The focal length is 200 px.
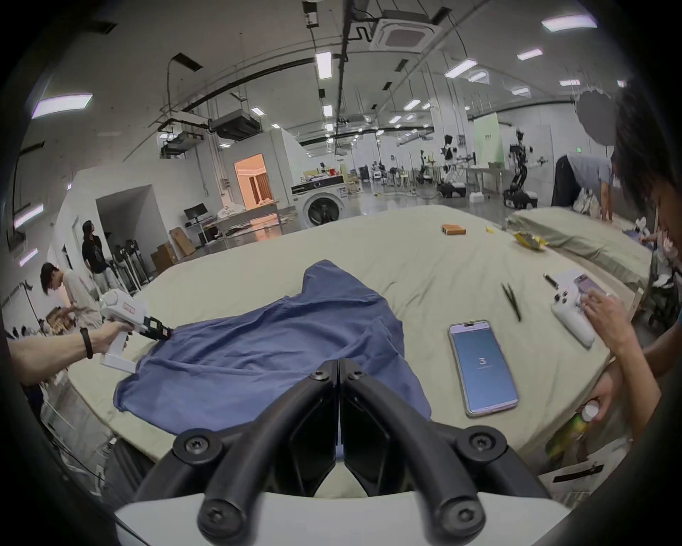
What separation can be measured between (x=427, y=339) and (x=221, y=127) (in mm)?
6855

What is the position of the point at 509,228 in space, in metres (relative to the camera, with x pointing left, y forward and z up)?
(-1.265, 1.152, 0.341)

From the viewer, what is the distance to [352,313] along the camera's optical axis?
0.360 m

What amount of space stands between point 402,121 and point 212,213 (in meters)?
8.349

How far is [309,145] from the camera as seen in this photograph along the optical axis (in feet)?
24.207

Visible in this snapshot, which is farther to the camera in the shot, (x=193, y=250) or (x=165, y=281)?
(x=193, y=250)

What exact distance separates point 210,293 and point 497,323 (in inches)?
31.43

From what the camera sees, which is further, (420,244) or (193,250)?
(193,250)

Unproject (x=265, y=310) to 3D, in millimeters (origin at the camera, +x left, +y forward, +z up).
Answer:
(164, 414, -79)

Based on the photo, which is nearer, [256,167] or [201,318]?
[201,318]

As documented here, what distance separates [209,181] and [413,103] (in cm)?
813.3

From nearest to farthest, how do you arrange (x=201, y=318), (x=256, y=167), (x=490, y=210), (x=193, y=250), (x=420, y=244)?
(x=201, y=318), (x=420, y=244), (x=490, y=210), (x=193, y=250), (x=256, y=167)

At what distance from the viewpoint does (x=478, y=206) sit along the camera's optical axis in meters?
3.218

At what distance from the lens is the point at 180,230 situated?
14.801 feet

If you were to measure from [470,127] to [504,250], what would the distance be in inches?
308.17

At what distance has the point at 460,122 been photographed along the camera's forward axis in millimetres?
4868

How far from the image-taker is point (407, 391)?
0.202m

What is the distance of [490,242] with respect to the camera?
0.523 meters

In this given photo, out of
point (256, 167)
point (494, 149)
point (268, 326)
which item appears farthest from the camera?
point (256, 167)

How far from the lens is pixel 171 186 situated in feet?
13.830

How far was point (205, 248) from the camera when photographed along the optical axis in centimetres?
493.0

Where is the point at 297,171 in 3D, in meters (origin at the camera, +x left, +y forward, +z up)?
(1.634, 6.853, 3.826)

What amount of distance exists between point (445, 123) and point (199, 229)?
8.733 metres
